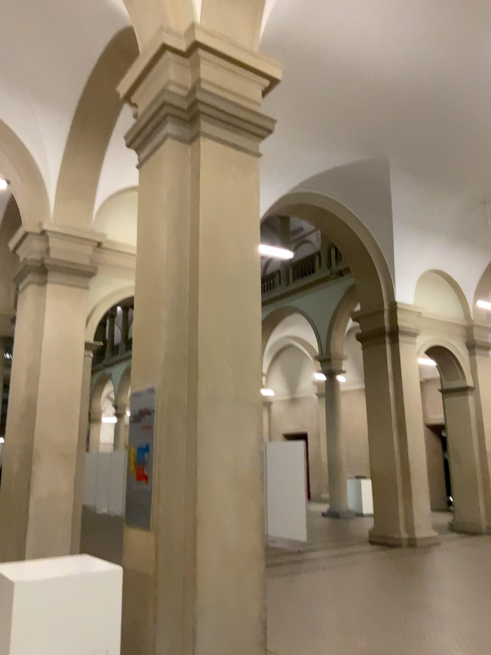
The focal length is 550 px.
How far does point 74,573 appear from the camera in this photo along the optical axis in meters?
3.00

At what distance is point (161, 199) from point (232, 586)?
108 inches

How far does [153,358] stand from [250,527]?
51.8 inches

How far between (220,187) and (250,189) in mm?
261

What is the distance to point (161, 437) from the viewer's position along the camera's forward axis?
144 inches

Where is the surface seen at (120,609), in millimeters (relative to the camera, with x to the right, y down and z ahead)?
(-798, 1790, 3455)

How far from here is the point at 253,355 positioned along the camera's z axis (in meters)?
3.89

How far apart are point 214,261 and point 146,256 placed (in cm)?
60

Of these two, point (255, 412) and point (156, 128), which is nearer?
point (255, 412)

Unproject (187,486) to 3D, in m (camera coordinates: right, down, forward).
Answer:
(-0.39, 1.04, 3.55)

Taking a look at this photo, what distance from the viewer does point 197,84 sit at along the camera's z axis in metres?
4.22

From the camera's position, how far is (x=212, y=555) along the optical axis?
3432 millimetres

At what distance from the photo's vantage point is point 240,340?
3855mm

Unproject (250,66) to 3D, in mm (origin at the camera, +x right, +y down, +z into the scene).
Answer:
(33, -2054, 4336)

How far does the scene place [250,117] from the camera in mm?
4266

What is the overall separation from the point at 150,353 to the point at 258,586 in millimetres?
1707

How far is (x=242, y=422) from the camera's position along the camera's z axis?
3.72m

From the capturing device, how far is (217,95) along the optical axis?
165 inches

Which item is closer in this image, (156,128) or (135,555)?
(135,555)

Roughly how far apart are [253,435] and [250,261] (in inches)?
49.5
